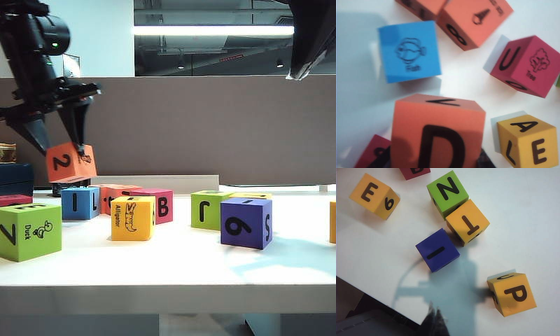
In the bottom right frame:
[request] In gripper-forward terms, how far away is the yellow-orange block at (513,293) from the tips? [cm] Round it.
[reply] ~11 centimetres
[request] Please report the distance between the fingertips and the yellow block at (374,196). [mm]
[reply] ~232 millimetres
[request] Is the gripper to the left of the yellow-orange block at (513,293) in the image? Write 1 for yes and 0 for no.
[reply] 1
